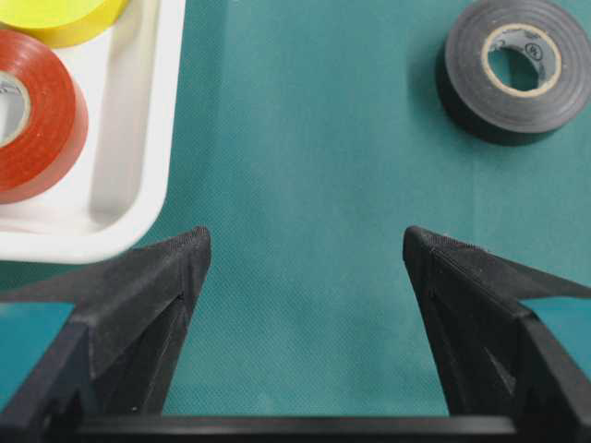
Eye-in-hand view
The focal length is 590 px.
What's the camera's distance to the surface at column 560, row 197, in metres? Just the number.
0.273
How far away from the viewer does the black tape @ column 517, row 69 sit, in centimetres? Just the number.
28.6
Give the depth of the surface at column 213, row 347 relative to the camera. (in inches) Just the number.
9.8
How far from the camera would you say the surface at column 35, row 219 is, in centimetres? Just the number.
25.7
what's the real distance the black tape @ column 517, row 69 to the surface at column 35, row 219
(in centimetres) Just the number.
23.6
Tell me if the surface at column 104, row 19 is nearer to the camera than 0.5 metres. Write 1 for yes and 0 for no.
1
